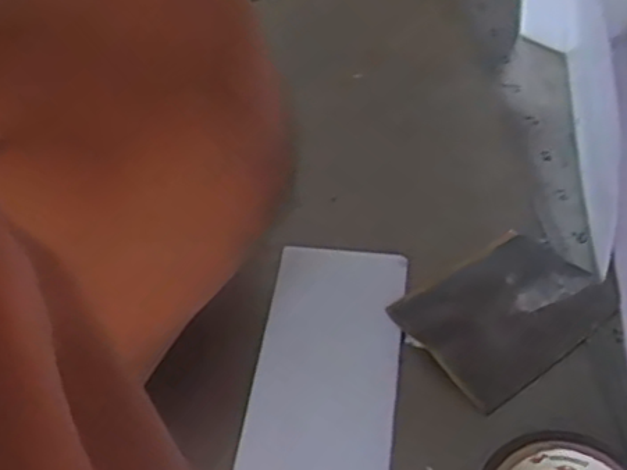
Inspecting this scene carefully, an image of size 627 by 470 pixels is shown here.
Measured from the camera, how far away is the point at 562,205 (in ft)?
1.12

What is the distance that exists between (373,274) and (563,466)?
102 millimetres

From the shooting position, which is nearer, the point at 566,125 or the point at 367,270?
the point at 367,270

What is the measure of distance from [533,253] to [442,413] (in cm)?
8.0

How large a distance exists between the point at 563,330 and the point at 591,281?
2.6 centimetres

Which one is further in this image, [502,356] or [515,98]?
[515,98]

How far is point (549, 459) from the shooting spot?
255 millimetres

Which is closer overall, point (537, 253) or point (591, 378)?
point (591, 378)

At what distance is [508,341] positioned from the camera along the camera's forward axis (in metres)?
0.29

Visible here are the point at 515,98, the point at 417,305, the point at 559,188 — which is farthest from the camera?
the point at 515,98

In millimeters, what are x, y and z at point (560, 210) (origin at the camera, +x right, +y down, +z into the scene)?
(104, -10, 341)

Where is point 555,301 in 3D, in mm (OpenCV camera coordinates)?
(89, 24, 300)

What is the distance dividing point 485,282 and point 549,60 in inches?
6.29

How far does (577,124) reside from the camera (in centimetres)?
36.7

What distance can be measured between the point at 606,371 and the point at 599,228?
0.05 meters

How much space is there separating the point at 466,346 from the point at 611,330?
0.187 feet

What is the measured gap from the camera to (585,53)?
0.41 metres

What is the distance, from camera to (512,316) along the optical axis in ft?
0.96

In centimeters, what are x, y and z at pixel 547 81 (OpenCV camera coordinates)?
(11.8, -7.8, 41.0)

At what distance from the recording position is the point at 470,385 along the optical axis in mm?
285

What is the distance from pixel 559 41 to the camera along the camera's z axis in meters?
0.42

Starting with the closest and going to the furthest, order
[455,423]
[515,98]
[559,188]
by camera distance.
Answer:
1. [455,423]
2. [559,188]
3. [515,98]

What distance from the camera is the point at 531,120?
37.9 centimetres
